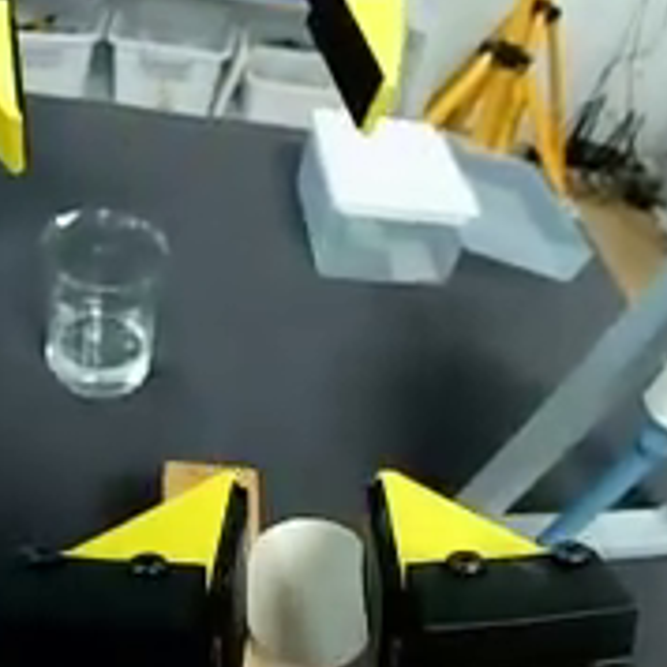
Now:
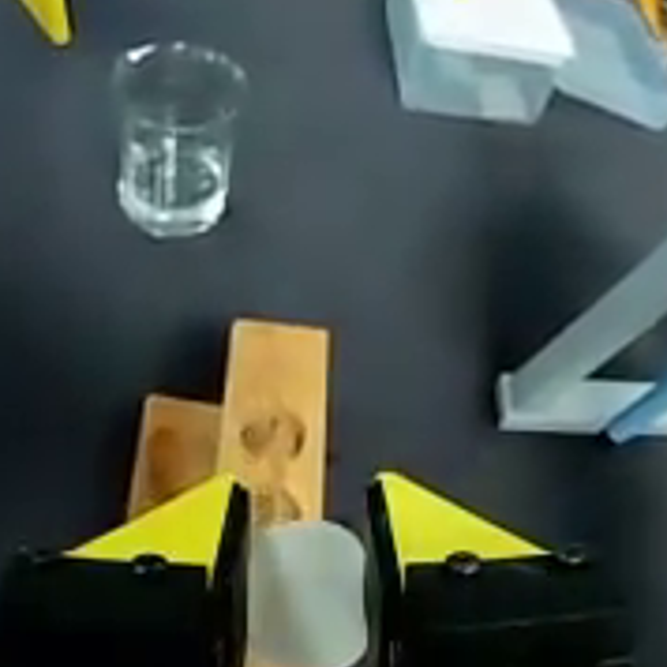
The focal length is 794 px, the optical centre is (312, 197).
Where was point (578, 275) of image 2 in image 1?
[494, 419]
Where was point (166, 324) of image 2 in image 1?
[98, 470]
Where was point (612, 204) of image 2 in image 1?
[525, 352]
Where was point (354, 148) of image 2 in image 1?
[271, 313]
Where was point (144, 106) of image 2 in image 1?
[72, 268]
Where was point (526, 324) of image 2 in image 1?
[447, 468]
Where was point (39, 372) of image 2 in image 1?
out of view
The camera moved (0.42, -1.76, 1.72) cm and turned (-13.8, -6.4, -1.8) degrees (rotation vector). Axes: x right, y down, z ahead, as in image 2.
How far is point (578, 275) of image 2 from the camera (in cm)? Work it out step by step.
Same point in image 1: (494, 419)
Lens distortion: too large to triangulate
Depth ≈ 44.6 cm
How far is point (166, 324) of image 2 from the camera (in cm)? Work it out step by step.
Same point in image 1: (98, 470)
Lens distortion: too large to triangulate
Depth ≈ 38.0 cm
